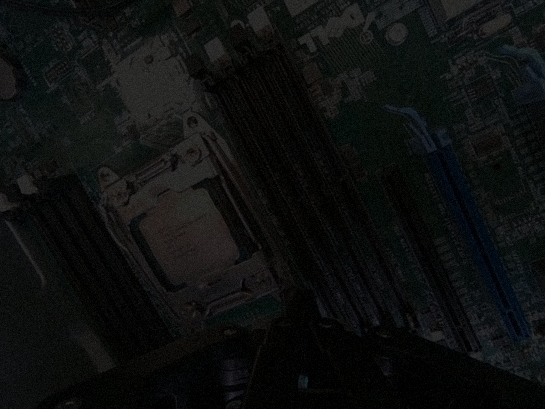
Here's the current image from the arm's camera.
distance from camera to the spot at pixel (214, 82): 0.141 metres
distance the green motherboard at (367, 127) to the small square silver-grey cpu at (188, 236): 0.097 metres
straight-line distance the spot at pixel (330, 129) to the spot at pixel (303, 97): 0.018 metres
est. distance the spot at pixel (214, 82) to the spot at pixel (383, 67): 0.070 metres
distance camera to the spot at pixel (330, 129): 0.146 metres
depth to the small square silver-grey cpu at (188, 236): 0.163 metres
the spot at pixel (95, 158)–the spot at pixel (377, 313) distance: 0.161 metres
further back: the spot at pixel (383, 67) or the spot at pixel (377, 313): the spot at pixel (377, 313)
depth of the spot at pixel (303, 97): 0.140 metres
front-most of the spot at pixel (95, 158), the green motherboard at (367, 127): the green motherboard at (367, 127)
